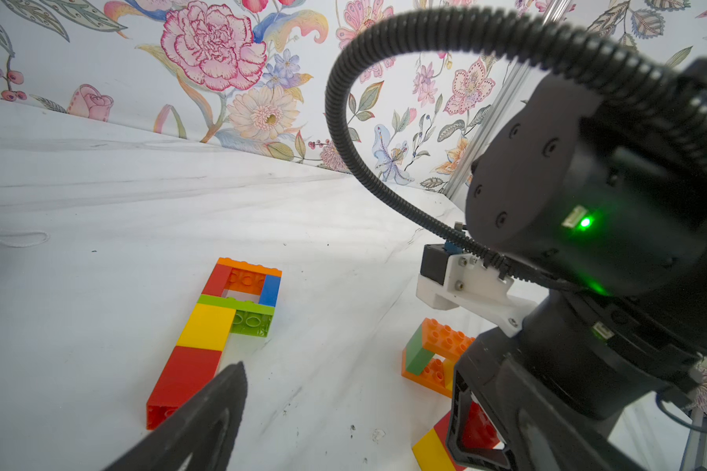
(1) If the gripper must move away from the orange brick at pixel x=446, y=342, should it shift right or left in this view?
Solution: left
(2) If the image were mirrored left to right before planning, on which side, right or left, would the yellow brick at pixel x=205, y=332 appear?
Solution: right
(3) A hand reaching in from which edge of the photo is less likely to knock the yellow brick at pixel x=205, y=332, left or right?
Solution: right
